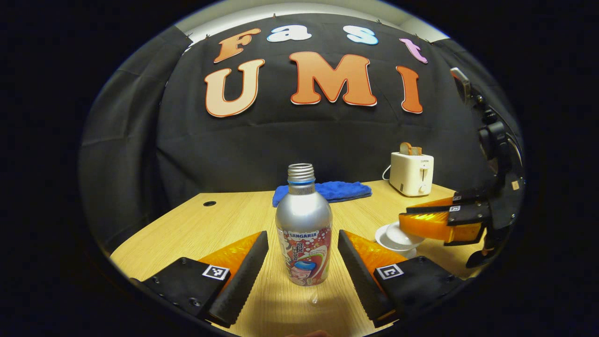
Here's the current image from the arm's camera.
Prompt: Of the two, the wooden table at pixel (224, 224) and the point at (235, 120), which is closest to the camera?
Response: The wooden table at pixel (224, 224).

Prompt: Measure how far the wooden table at pixel (224, 224) and the point at (204, 81) are from each other. In inches, please.
Response: ~29.6 inches.

Prompt: Tell me: the point at (298, 222) or the point at (204, 81), which is nearer the camera?
Response: The point at (298, 222).

